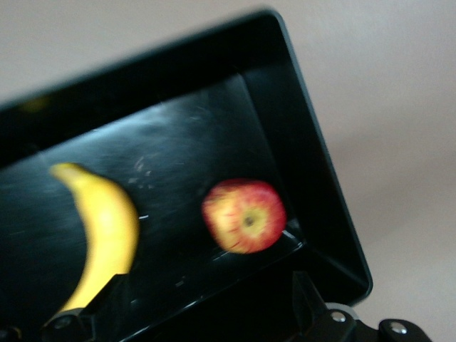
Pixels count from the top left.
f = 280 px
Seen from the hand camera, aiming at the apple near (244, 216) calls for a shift up.
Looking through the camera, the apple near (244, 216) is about 23.7 cm away.
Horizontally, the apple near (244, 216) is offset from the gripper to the right.
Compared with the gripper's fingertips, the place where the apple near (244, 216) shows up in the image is higher.
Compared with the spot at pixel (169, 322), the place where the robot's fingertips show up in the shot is higher.
